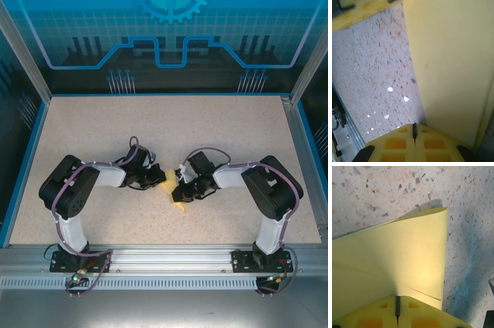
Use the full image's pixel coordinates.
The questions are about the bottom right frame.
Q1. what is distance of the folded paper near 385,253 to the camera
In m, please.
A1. The camera sees the folded paper near 385,253 at a depth of 0.079 m.

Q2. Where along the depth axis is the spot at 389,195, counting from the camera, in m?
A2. In this image, the depth of the spot at 389,195 is roughly 0.074 m.

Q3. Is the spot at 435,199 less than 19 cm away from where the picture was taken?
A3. Yes.

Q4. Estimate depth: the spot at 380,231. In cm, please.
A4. From the viewpoint of this photo, the spot at 380,231 is 7.4 cm away.

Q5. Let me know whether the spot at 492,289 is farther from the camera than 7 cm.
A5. Yes.

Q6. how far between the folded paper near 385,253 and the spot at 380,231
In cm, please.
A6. The segment joining the folded paper near 385,253 and the spot at 380,231 has a length of 1.0 cm.

